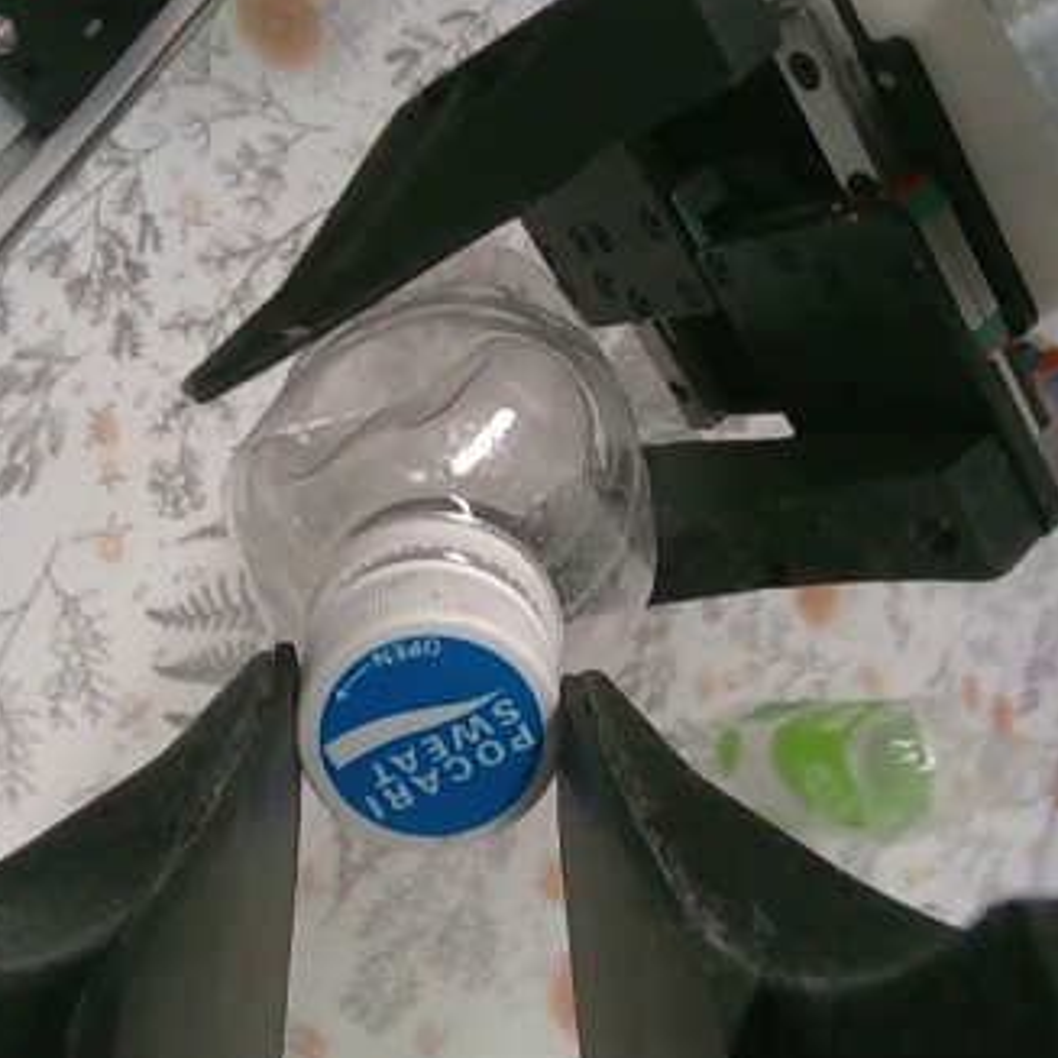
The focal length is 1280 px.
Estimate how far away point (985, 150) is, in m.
0.178
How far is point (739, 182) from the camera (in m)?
0.218
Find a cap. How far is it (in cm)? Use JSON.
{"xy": [431, 619], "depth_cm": 13.6}
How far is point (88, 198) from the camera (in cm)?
46.3
